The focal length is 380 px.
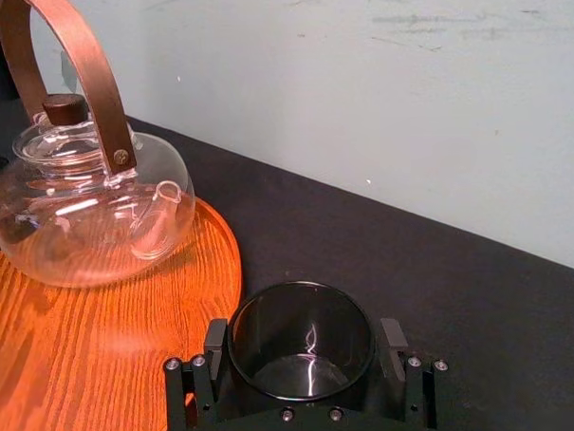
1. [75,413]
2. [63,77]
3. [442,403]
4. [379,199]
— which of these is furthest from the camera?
[63,77]

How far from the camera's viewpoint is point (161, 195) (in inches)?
8.85

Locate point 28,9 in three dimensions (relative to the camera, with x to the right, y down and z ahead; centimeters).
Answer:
(-17.1, -13.7, 24.9)

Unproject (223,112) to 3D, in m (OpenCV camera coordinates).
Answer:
(-0.081, -0.132, 0.480)

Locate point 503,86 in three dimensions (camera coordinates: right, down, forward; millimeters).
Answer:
(162, -97, 277)

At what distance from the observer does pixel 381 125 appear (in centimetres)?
35.2

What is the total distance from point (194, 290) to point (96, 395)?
0.089m

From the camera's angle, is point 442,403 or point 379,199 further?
point 379,199

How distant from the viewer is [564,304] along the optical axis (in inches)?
10.22

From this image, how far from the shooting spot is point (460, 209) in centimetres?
33.7

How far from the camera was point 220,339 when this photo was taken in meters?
0.162

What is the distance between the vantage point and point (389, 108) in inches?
13.38

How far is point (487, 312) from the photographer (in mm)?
255

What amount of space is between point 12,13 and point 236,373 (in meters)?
0.270

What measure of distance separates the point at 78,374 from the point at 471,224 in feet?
1.065

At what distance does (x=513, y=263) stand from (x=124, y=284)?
0.307 metres

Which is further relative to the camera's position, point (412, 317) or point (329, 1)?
point (329, 1)

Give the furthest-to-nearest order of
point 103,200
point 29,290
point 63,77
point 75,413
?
point 63,77 → point 29,290 → point 103,200 → point 75,413

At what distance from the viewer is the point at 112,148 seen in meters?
0.233

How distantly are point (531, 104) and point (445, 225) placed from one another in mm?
122

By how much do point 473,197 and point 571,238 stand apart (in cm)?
7.8

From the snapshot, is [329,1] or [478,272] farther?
[329,1]

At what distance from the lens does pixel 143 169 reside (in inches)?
10.26
